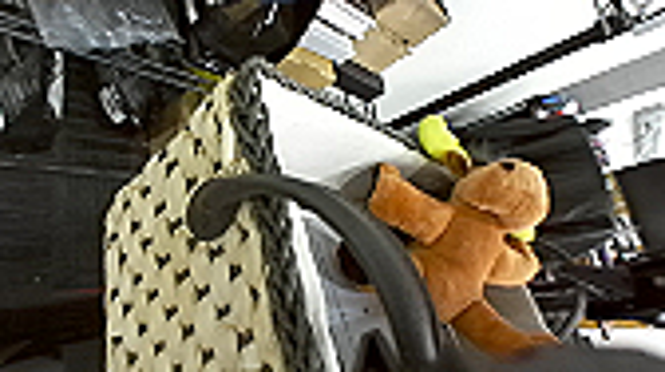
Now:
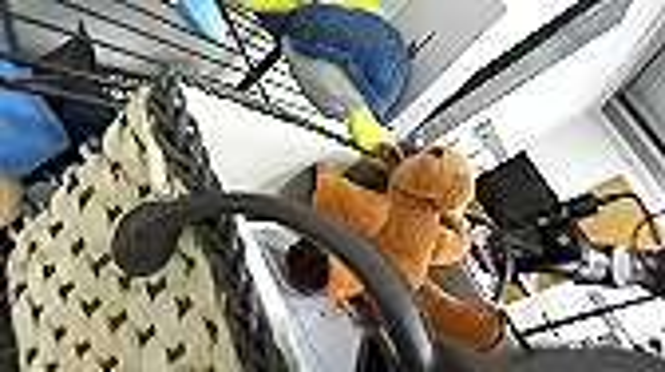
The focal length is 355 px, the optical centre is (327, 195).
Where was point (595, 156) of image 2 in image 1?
out of view
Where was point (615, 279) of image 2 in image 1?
out of view
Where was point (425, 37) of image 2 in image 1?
out of view
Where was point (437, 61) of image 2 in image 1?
out of view
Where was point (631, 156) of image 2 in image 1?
out of view
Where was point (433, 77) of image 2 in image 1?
out of view
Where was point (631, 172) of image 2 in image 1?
out of view
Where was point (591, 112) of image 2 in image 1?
out of view
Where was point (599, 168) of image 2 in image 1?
out of view
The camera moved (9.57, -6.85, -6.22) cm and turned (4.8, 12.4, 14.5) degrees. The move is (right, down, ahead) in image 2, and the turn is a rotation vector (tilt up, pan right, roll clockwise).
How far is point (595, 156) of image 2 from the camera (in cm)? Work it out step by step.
Same point in image 1: out of view, so can't triangulate
Estimated depth ≈ 311.7 cm
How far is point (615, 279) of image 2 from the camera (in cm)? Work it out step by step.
Same point in image 1: out of view, so can't triangulate
Estimated depth ≈ 43.8 cm
